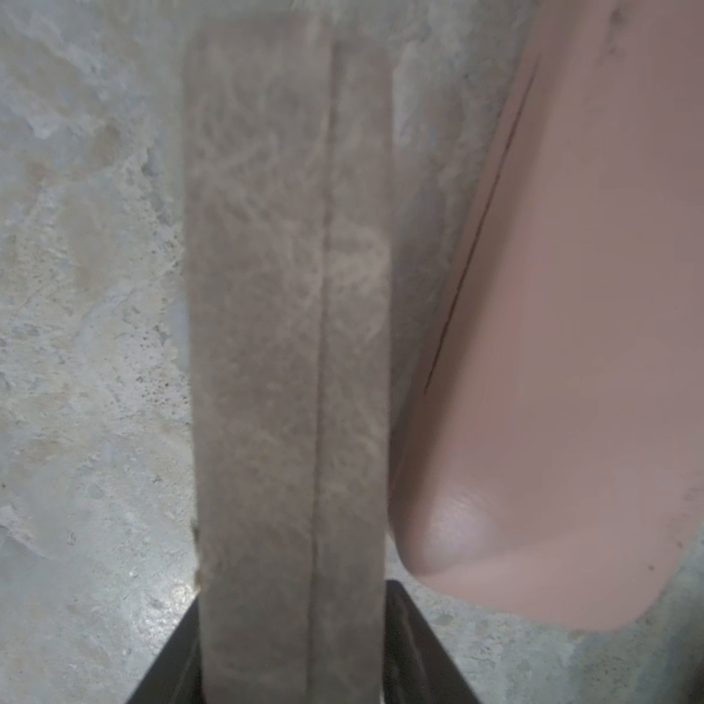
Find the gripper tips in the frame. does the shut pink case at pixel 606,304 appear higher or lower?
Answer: Higher.
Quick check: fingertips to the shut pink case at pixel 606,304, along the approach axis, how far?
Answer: Approximately 23mm.
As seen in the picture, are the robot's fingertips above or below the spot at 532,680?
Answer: Above.
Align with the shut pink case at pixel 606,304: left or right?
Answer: Right.
